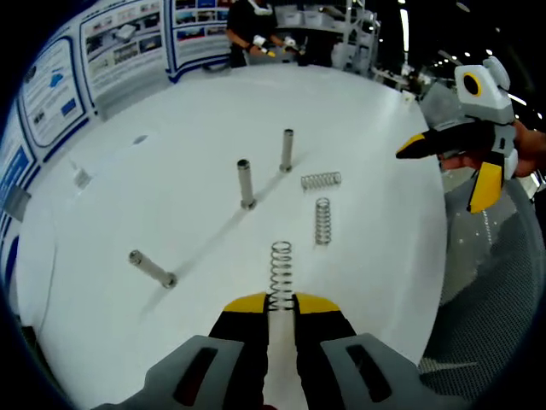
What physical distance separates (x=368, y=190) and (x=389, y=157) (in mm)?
128

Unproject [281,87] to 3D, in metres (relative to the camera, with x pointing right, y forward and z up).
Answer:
(0.020, 0.528, 0.422)

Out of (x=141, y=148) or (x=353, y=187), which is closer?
(x=353, y=187)

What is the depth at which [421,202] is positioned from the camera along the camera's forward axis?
8.52 inches

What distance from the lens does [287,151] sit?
214 millimetres

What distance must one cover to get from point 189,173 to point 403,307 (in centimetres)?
30.7

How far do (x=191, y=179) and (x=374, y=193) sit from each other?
0.248 meters

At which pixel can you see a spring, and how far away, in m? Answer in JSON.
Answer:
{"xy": [281, 266], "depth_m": 0.158}

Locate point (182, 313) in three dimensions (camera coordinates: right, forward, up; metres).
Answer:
(-0.081, 0.125, -0.091)

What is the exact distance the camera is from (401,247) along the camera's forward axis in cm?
17.0

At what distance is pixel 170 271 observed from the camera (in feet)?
0.483

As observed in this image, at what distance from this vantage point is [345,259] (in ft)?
0.536

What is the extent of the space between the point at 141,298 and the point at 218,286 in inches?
3.39

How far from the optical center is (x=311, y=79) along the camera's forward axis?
2.194 feet

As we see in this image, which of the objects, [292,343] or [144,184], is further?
[144,184]

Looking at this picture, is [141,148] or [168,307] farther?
[141,148]

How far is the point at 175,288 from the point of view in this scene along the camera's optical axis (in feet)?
0.451

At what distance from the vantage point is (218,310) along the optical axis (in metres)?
0.130
